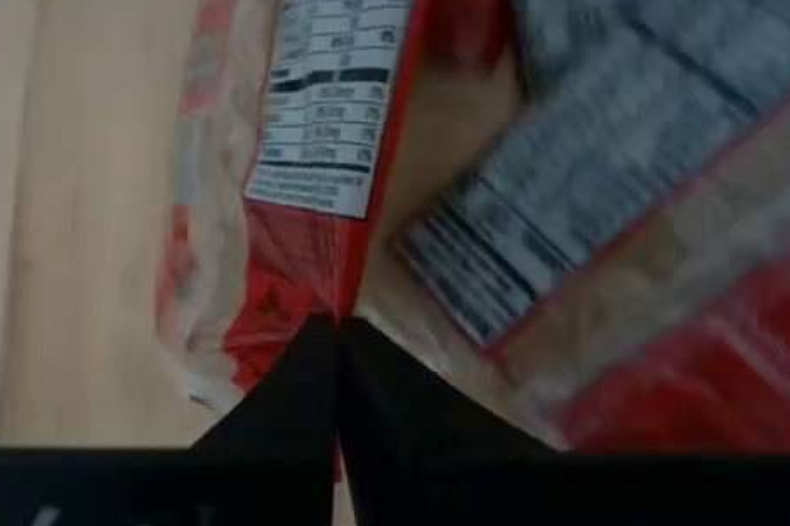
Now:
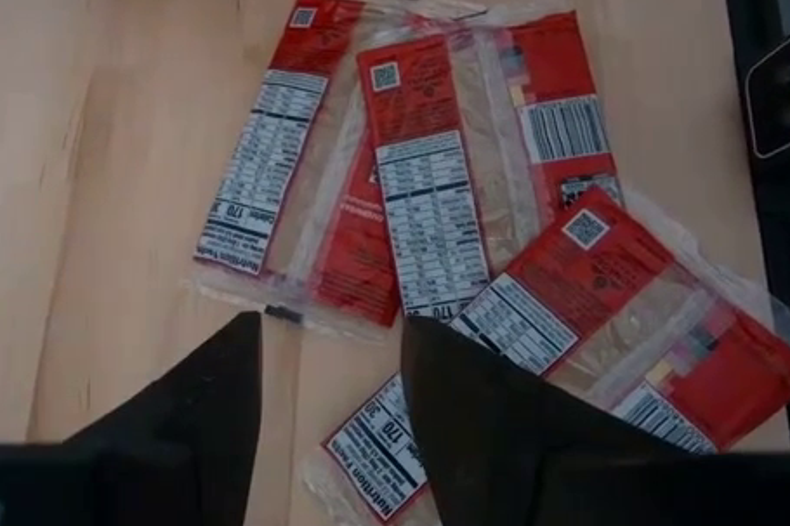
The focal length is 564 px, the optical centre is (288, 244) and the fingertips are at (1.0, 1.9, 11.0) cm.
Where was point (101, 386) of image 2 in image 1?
[92, 192]
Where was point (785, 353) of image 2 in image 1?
out of view
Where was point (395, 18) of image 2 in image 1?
out of view
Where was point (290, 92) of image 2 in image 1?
out of view
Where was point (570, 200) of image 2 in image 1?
out of view
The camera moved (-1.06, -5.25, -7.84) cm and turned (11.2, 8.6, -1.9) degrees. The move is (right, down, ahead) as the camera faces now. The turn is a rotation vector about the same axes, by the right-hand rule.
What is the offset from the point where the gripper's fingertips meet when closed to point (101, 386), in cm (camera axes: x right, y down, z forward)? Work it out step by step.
Match in image 1: (92, 192)
Lens distortion: small
Corrected for the turn = (92, 192) rotated by (-11.2, -8.6, 1.9) degrees = (-9, 295)
Parallax in x = -9 - 101 = -110 px
Pixels from centre = -9 - 288 = -297 px
Depth = (focal length * move right - pixels from centre * move ahead) / parallax = (564 * (-1.06) - (-297) * (-7.84)) / (-110) = (-597.84 - 2328.48) / (-110) = -2926.32 / (-110) = 26.6 cm
Right of the camera = (x - centre x) * depth / focal length = (101 - 288) * 26.6 / 564 = -8.8 cm
Down from the camera = (y - centre y) * depth / focal length = (386 - 244) * 26.6 / 564 = 6.7 cm
Offset = (right, down, depth) - fingertips = (-8.8, 6.7, 26.6) - (1.0, 1.9, 11.0) = (-9.8, 4.8, 15.6) cm
Between the fingers? no
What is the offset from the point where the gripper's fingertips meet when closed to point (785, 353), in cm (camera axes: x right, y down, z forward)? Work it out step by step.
Match in image 1: out of view, so can't triangulate
Estimated depth: about 20.2 cm
Right of the camera: about 18.1 cm
Down from the camera: about 4.0 cm
Offset = (right, down, depth) - fingertips = (18.1, 4.0, 20.2) - (1.0, 1.9, 11.0) = (17.1, 2.1, 9.2) cm
Between the fingers? no
